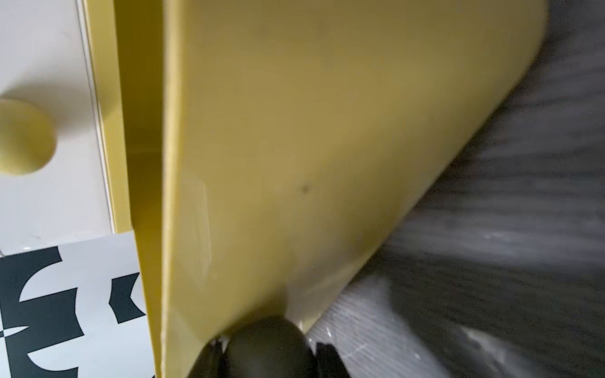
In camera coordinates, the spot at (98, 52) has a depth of 11.6 cm.
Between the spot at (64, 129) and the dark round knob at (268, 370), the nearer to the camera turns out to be the dark round knob at (268, 370).
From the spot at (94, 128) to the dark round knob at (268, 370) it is 12.9 cm.
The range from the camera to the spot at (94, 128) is 13.7 cm.
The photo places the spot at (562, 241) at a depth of 6.3 cm.
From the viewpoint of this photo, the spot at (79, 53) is 11.3 cm away.
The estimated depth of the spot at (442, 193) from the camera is 8.1 cm.
